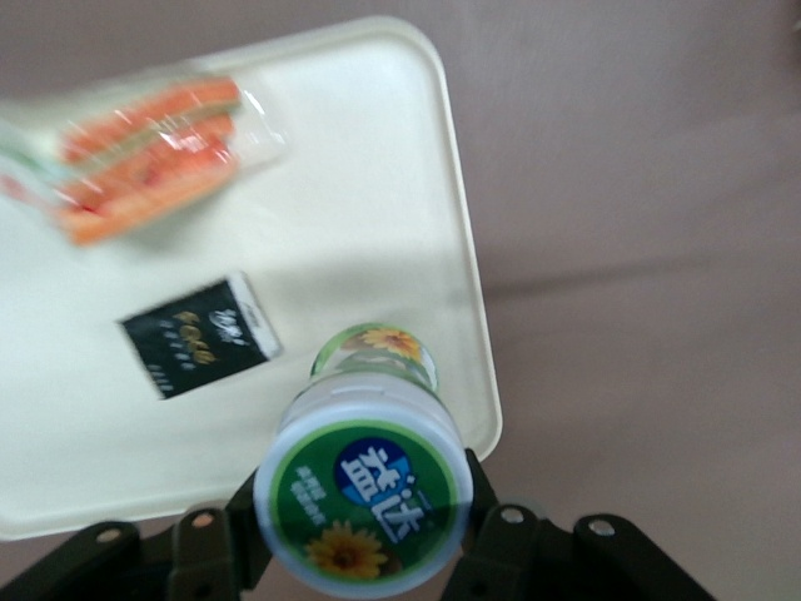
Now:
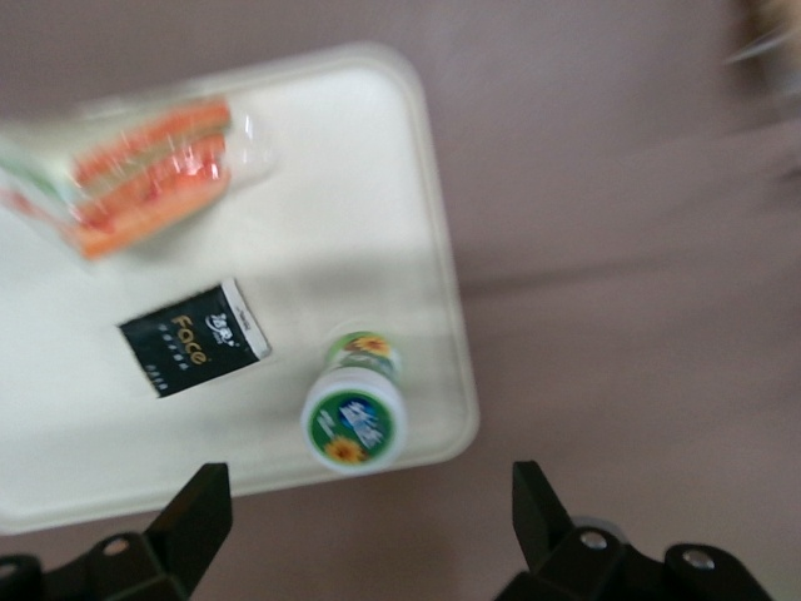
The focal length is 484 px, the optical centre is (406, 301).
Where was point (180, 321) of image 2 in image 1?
[184, 317]
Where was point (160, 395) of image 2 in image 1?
[165, 396]
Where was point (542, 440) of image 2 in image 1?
[572, 448]
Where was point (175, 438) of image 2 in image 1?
[180, 442]
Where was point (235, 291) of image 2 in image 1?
[244, 285]
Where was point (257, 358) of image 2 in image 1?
[266, 358]
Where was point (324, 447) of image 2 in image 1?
moved
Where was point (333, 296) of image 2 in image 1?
[348, 291]
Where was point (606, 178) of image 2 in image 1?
[647, 163]
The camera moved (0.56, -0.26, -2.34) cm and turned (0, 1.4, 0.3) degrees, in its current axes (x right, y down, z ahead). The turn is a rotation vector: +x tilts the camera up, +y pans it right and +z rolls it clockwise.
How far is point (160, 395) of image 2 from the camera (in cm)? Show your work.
Match in image 1: (165, 396)
Lens distortion: small
With the camera's turn undone = (165, 396) rotated by (0, -1.4, -0.3) degrees = (151, 399)
Shift in x = 151 - 160 = -9 px, too small to triangulate
Depth by eye: about 30.5 cm
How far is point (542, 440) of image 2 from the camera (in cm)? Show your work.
Match in image 1: (572, 448)
Lens distortion: small
With the camera's turn undone = (572, 448) rotated by (0, -1.4, -0.3) degrees = (560, 446)
Shift in x = 560 - 542 = 18 px
Pixels from centre = 560 - 406 = 154 px
Depth = (focal length * move right - pixels from centre * move ahead) / shift = (484 * 0.56 - 154 * (-2.34)) / 18 = (271.04 - (-360.36)) / 18 = 631.4 / 18 = 35.1 cm
